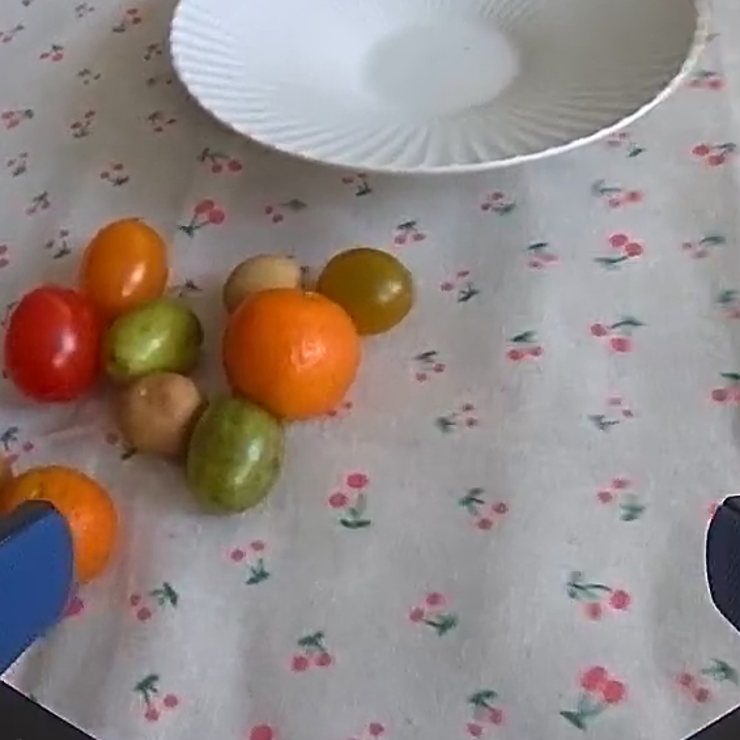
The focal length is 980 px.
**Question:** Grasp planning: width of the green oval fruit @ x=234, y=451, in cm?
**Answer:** 2.8

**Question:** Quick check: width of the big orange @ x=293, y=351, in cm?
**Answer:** 4.1

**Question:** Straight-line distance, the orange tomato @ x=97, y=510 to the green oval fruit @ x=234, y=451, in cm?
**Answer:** 4.4

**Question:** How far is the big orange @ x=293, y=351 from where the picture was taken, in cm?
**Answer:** 28.2

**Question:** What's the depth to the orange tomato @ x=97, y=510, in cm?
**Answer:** 26.3

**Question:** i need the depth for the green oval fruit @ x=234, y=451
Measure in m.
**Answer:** 0.270

